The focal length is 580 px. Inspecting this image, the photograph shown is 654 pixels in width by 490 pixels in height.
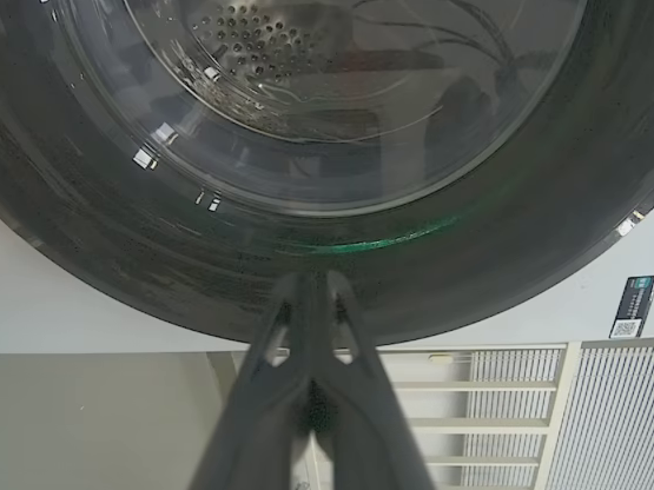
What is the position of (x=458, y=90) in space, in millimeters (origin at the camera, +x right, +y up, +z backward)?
(96, 113, -418)

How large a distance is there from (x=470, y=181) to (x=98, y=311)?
1.025 feet

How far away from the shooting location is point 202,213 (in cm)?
41.9

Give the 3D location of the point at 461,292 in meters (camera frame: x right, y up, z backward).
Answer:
(0.098, -0.035, -0.421)

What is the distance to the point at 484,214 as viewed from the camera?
42.2cm

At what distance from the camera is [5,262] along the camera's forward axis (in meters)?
0.449

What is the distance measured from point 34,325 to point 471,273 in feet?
1.179

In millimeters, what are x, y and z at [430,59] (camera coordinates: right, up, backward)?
(75, 134, -413)

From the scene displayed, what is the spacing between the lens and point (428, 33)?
40.5 centimetres

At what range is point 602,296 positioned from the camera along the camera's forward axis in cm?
53.9

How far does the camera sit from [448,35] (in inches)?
15.87

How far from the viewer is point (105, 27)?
1.264 ft

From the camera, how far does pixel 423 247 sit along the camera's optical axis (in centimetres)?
43.1

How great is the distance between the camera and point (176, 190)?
41.4 centimetres
